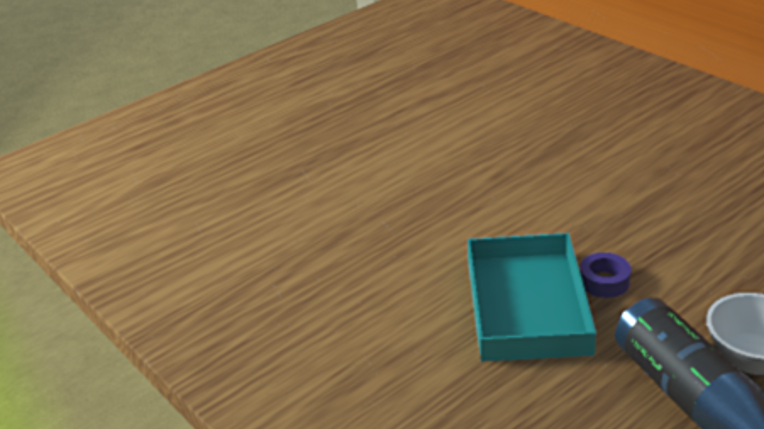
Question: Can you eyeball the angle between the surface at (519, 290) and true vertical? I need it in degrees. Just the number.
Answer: 90

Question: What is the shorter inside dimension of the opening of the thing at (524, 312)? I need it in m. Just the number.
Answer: 0.103

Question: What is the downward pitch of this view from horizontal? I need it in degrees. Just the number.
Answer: 35

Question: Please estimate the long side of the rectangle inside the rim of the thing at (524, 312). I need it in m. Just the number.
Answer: 0.152

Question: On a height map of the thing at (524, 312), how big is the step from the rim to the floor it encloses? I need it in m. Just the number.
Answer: 0.026

